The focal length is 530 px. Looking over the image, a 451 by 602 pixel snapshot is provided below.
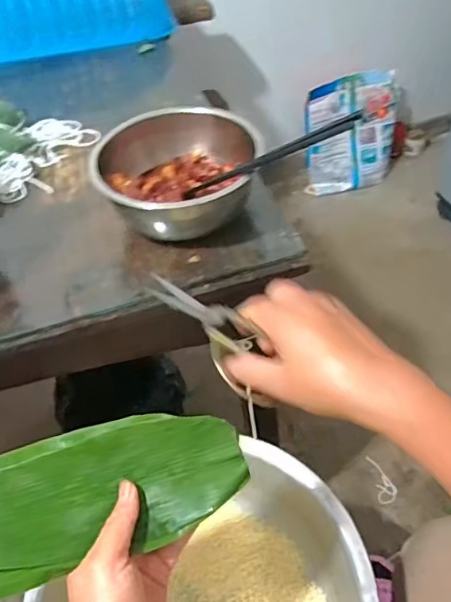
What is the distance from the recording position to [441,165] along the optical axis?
7.070ft

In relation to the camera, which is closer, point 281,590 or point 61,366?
point 281,590

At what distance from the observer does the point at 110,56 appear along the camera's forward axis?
0.943 meters

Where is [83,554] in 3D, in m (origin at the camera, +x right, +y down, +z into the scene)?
(-0.100, 0.179, 0.371)

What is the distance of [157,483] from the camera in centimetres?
40.9

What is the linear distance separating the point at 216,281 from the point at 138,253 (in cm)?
10.4

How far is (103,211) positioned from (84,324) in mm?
169

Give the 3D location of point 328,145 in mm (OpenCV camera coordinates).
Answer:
(353, -534, 1833)

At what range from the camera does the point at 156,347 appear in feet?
2.740

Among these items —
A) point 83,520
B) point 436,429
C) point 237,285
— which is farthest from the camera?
point 237,285

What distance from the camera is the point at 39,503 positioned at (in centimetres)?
39.1

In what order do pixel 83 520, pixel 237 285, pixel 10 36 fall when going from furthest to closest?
pixel 10 36
pixel 237 285
pixel 83 520

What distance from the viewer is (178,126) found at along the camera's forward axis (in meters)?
0.624

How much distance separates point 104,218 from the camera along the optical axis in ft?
2.112

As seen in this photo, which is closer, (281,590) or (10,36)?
(281,590)

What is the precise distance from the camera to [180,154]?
2.112ft

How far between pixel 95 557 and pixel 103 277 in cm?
30.0

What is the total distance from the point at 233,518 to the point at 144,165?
470 millimetres

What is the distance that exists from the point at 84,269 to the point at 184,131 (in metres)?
0.203

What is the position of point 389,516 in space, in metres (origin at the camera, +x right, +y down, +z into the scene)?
(0.351, 0.463, 1.147)

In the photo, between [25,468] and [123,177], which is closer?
[25,468]

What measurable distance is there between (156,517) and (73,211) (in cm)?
40.0

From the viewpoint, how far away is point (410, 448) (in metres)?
0.341
